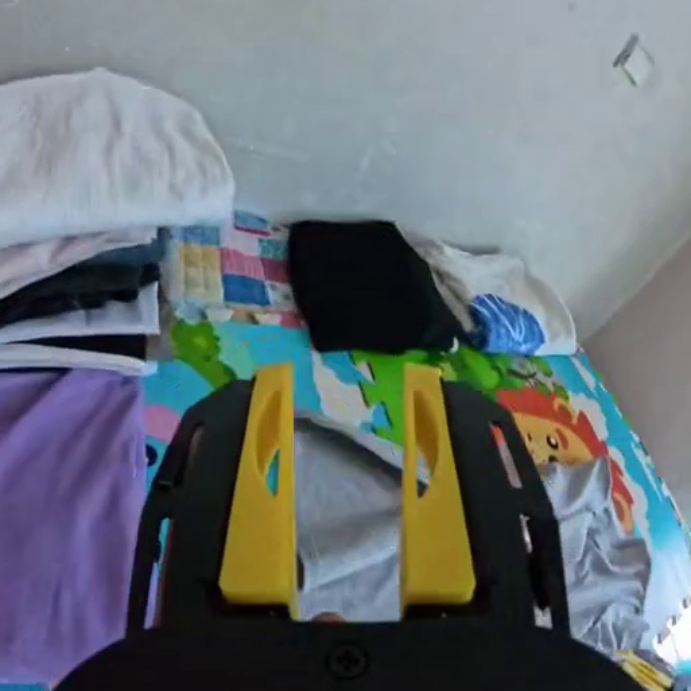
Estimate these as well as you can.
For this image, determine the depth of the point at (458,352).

743 millimeters.

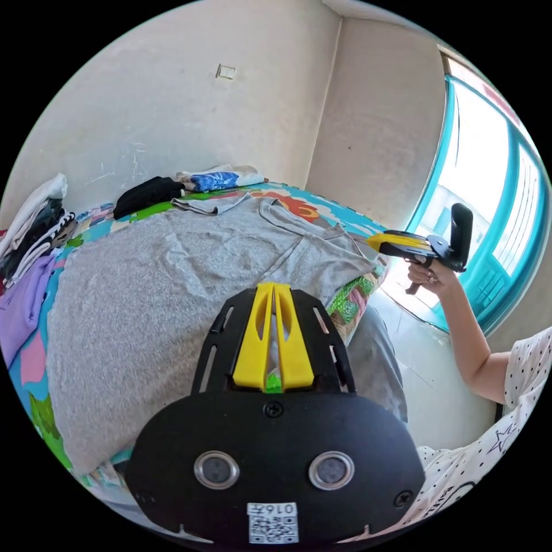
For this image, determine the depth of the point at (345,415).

41 millimeters.

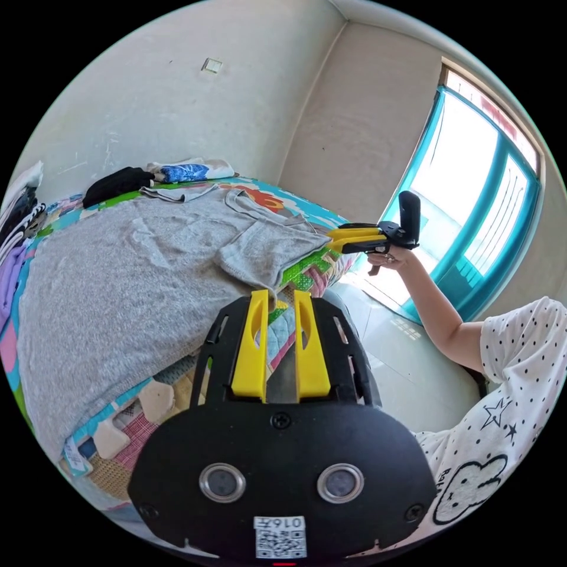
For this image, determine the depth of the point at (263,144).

1133 millimeters.

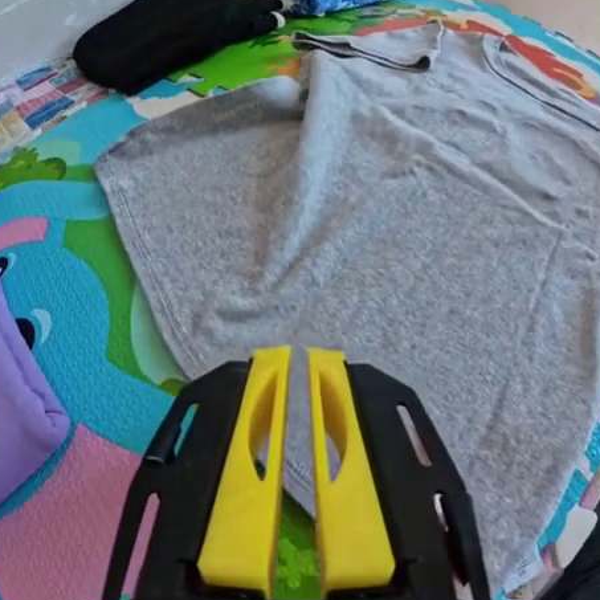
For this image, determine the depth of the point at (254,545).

60 millimeters.

